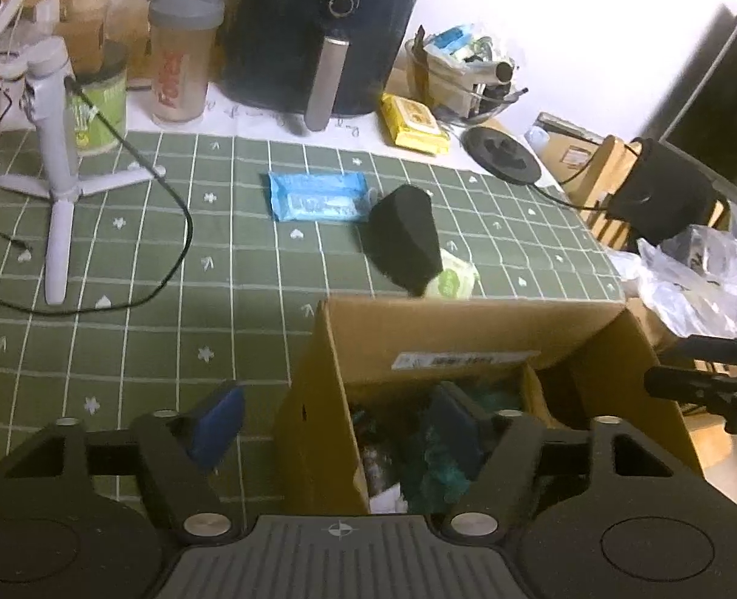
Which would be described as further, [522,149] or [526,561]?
[522,149]

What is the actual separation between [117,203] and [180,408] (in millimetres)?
244

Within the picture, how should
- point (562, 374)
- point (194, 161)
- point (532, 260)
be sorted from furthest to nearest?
1. point (532, 260)
2. point (194, 161)
3. point (562, 374)

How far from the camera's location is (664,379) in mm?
214

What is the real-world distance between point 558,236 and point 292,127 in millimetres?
437

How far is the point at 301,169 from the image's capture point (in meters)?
0.552

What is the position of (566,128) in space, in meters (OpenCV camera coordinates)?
(0.563, -0.473, 1.119)

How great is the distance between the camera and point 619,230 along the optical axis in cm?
85.6

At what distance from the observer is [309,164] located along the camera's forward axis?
563 mm

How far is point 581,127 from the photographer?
1151mm

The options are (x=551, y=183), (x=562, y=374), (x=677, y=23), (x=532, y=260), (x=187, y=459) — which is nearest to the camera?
(x=187, y=459)

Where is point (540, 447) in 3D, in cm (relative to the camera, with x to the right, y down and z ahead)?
(3.8, 3.2, 9.0)

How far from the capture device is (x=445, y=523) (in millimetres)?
64

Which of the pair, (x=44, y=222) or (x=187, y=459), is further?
(x=44, y=222)

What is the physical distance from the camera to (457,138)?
2.421ft

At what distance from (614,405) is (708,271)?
58.9cm

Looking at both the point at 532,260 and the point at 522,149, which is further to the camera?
the point at 522,149

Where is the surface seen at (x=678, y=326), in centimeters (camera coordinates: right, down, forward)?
(60.0, 5.6, 72.1)

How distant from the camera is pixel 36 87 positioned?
25.9 centimetres

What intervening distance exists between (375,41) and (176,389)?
0.505 m

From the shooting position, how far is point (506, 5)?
0.833m

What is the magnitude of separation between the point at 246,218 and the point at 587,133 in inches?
43.89

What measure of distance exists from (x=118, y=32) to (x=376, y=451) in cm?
64.1
